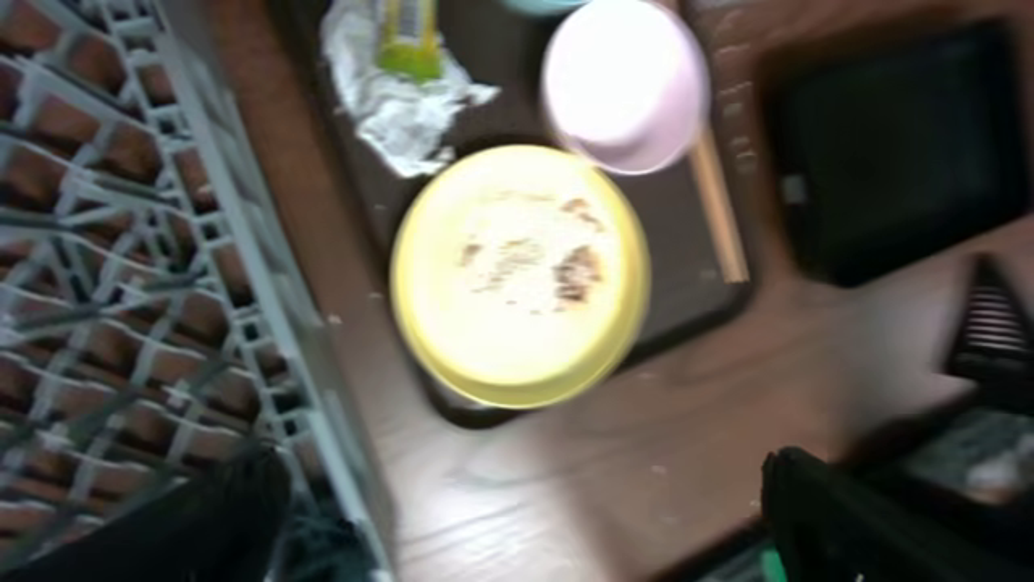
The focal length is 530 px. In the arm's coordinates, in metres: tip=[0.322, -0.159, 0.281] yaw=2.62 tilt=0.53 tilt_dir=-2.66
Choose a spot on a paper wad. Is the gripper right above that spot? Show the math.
Paper wad: at (396, 112)
Spot straight below the gripper: (397, 331)
Offset right in the image ≈ -0.003 m
Offset up in the image ≈ 0.144 m
Image right, in the arm's axes = (cos(yaw), sin(yaw)) = (cos(2.62), sin(2.62)) = (-0.867, 0.498)
Image up, in the arm's axes = (-sin(yaw), cos(yaw)) = (-0.498, -0.867)
Move = offset right × image right + offset up × image up = -0.003 × (-0.867, 0.498) + 0.144 × (-0.498, -0.867) = (-0.069, -0.126) m
Goal = tip + move = (0.322, -0.159) + (-0.069, -0.126) = (0.253, -0.285) m
Distance to move = √((-0.069)² + (-0.126)²) = 0.144 m
Lined up (within 0.02 m)? 0.144 ≥ 0.02, so no
